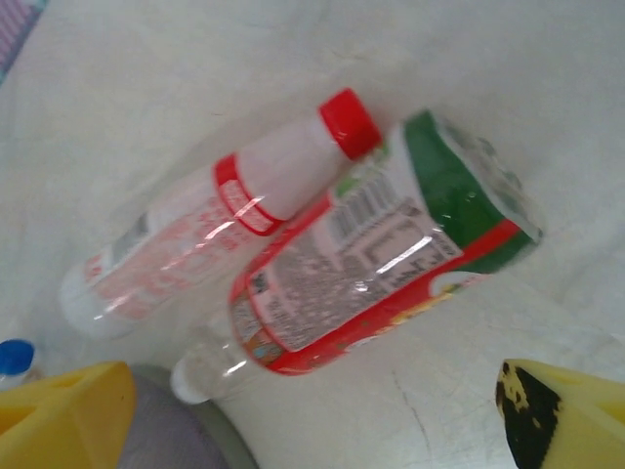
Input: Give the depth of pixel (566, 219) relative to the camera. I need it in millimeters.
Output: It's roughly 155 millimeters from the lens.
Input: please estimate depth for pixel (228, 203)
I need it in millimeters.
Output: I'd estimate 182 millimeters.
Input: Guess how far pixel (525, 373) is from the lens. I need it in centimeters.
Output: I'd estimate 8.1 centimeters.
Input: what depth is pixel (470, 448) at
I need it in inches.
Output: The camera is 7.0 inches from pixel (470, 448).
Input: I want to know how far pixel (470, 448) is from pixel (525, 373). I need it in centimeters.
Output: Just about 12.5 centimeters.
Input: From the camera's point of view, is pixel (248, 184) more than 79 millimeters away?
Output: Yes.
